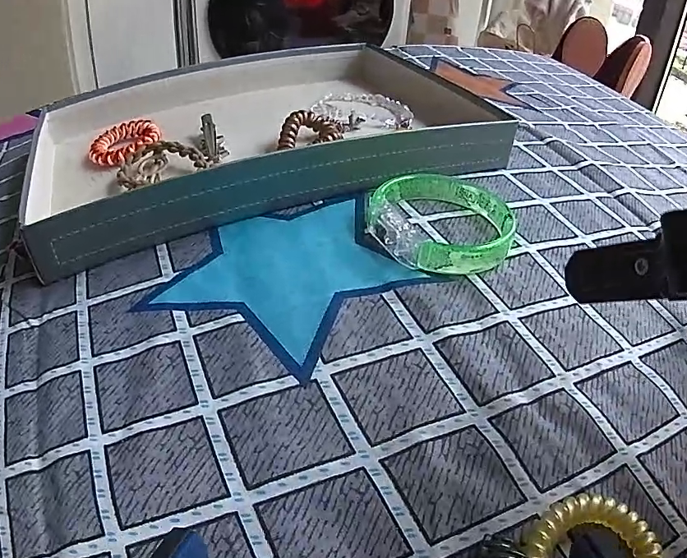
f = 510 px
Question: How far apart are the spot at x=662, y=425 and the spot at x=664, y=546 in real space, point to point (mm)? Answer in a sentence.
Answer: The spot at x=662, y=425 and the spot at x=664, y=546 are 55 millimeters apart.

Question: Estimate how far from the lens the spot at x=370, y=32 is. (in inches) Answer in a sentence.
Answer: Seen from the camera, the spot at x=370, y=32 lies at a depth of 53 inches.

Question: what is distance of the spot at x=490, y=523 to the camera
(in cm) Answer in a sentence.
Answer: The range from the camera to the spot at x=490, y=523 is 14 centimeters.

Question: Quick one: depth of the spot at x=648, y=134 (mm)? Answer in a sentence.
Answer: Along the camera's viewing axis, the spot at x=648, y=134 is 442 millimeters out.

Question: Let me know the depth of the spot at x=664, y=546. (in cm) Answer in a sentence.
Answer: The spot at x=664, y=546 lies at roughly 13 centimeters from the camera.

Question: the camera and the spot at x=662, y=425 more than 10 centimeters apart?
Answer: Yes

